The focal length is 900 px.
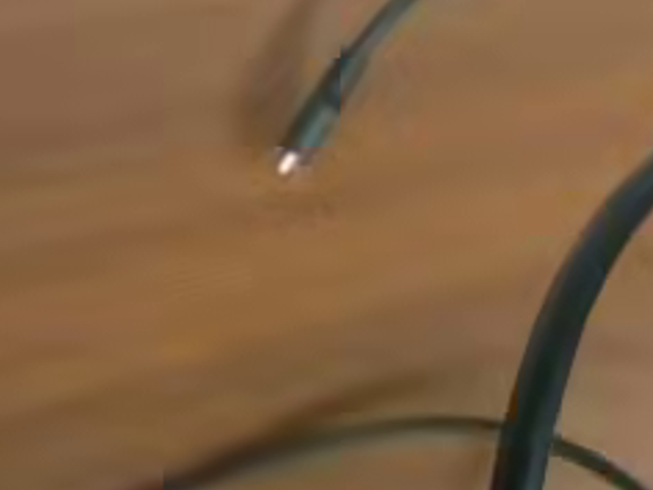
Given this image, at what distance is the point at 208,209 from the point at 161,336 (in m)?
0.044

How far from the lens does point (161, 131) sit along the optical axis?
12.38 inches

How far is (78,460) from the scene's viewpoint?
0.956 ft

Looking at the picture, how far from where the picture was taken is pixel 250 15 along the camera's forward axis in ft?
1.063

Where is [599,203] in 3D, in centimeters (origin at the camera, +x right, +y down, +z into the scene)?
(9.7, -1.5, 31.2)

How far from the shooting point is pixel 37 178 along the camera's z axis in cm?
31.0

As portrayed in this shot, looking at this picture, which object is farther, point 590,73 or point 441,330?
point 590,73

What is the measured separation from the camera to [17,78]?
0.317 m

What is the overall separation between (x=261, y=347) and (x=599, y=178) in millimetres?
132

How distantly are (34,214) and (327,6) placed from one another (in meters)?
0.118

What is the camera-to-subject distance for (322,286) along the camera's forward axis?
0.999ft

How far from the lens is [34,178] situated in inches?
12.20

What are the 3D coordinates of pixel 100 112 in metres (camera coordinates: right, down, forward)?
(-0.070, -0.043, 0.315)

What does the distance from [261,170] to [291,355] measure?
0.206 ft

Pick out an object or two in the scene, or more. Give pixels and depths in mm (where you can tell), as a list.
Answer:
- black cable (587,264)
- small plug (297,153): 314 mm

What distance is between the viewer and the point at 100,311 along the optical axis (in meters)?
0.301
